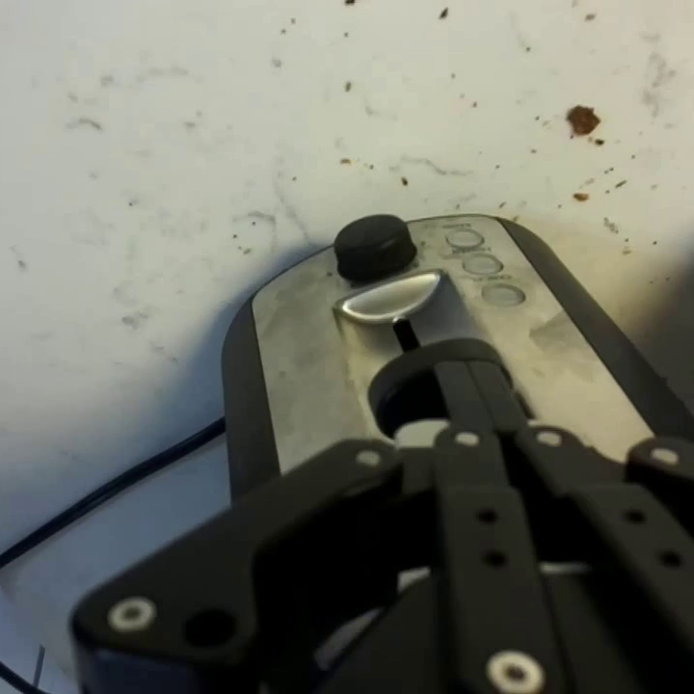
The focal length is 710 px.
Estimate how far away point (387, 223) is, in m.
0.25
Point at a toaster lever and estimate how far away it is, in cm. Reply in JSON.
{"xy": [391, 385], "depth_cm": 20.0}
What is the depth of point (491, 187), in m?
0.29
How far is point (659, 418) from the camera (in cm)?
19.1
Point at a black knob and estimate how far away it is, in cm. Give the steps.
Position in the image: (375, 247)
Endpoints: (337, 261), (411, 234)
Size in pixels = √((411 − 337)² + (261 − 234)²) = 79 px
Physical size ≈ 2.8 cm
Depth = focal length × physical size / size in pixels = 710 × 2.8 / 79 = 25.2 cm
